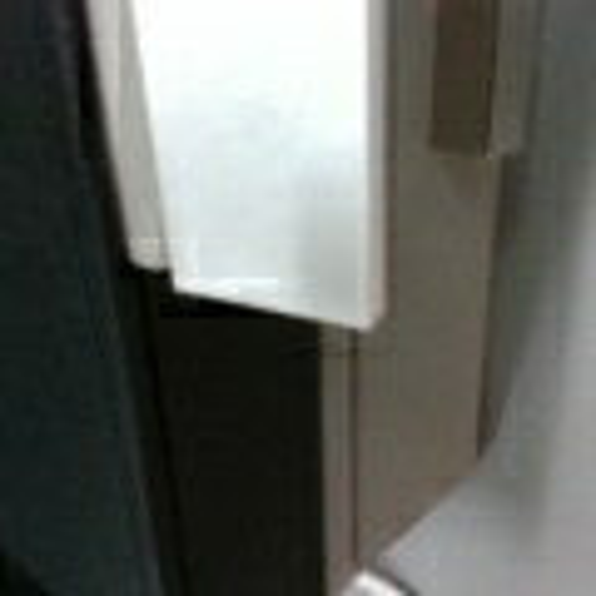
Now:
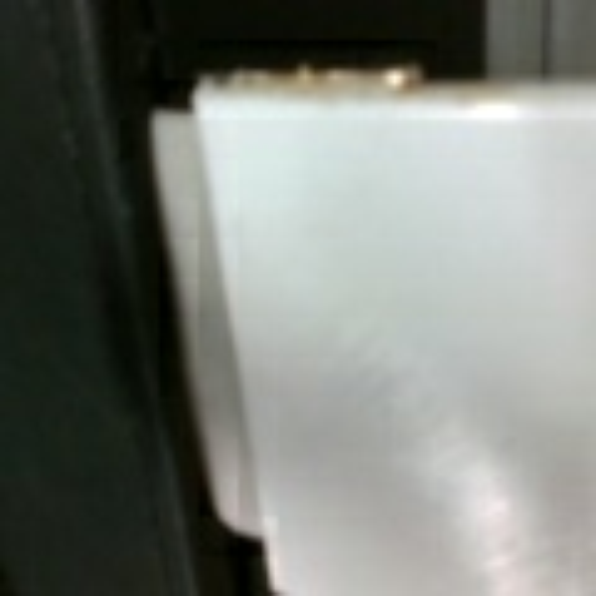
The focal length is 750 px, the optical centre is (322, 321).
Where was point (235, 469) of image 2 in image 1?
[145, 218]
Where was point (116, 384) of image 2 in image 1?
[52, 167]
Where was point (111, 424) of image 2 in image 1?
[46, 205]
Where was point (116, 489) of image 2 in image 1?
[48, 262]
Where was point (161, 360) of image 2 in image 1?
[89, 139]
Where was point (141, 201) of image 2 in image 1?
[75, 16]
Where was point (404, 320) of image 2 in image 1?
[253, 66]
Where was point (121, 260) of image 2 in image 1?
[60, 62]
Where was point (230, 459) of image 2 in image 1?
[141, 211]
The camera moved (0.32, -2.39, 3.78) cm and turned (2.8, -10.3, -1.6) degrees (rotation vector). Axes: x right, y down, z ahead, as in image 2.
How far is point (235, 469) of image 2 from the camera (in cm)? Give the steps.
Match in image 1: (145, 218)
Lens distortion: small
With the camera's turn undone = (145, 218) rotated by (-2.8, 10.3, 1.6) degrees = (286, 254)
Parallax in y = 254 - 469 = -215 px
Pixels from centre = 254 - 321 = -67 px
Depth = (focal length * move down - pixels from centre * move ahead) / parallax = (750 * (-2.39) - (-67) * 3.78) / (-215) = (-1792.5 - (-253.26)) / (-215) = -1539.24 / (-215) = 7.2 cm
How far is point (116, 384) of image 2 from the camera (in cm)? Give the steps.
Match in image 1: (52, 167)
Lens distortion: small
With the camera's turn undone = (52, 167) rotated by (-2.8, 10.3, 1.6) degrees = (202, 206)
Parallax in y = 206 - 384 = -178 px
Pixels from centre = 206 - 321 = -115 px
Depth = (focal length * move down - pixels from centre * move ahead) / parallax = (750 * (-2.39) - (-115) * 3.78) / (-178) = (-1792.5 - (-434.7)) / (-178) = -1357.8 / (-178) = 7.6 cm
